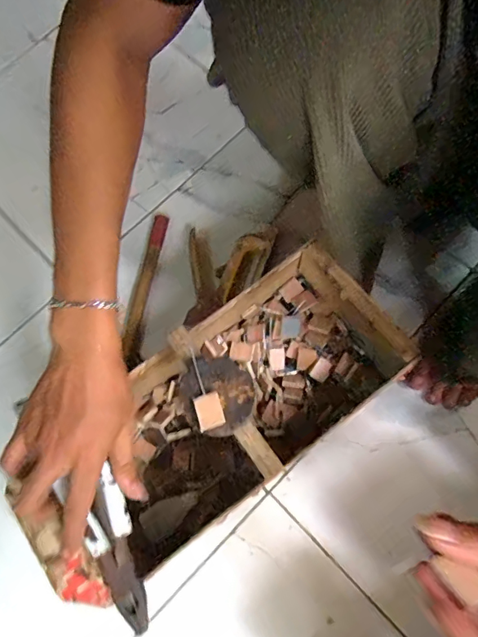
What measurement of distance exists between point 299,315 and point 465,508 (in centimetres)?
29.4

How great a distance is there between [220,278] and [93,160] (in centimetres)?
30.1

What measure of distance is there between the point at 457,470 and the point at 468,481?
15 millimetres

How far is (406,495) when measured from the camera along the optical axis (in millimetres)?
541

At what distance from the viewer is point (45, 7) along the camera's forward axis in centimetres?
127.1

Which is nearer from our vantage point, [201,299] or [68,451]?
[68,451]

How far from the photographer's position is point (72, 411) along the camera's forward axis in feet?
1.167

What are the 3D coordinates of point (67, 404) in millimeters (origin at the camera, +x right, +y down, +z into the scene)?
(-134, 68, 356)

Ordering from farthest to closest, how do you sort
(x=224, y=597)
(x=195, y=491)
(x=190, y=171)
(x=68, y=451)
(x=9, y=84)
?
(x=9, y=84) > (x=190, y=171) > (x=224, y=597) > (x=195, y=491) > (x=68, y=451)

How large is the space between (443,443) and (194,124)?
590mm

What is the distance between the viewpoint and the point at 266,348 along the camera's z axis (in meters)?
0.497

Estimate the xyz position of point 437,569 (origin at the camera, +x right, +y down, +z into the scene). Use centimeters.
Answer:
(9.7, 12.3, 22.2)

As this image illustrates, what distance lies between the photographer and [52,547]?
39.0 cm

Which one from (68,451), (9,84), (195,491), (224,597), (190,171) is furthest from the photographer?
(9,84)

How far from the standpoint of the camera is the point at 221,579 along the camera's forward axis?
0.536m

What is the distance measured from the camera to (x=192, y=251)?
0.651 metres

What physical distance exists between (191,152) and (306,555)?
59.3 centimetres

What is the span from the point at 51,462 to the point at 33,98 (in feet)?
2.283

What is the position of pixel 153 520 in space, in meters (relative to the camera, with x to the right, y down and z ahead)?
(-0.087, 0.207, 0.463)

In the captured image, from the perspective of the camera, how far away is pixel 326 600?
52.2cm

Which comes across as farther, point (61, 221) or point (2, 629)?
point (2, 629)

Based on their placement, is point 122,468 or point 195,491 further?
point 195,491

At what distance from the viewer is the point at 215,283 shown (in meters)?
0.628
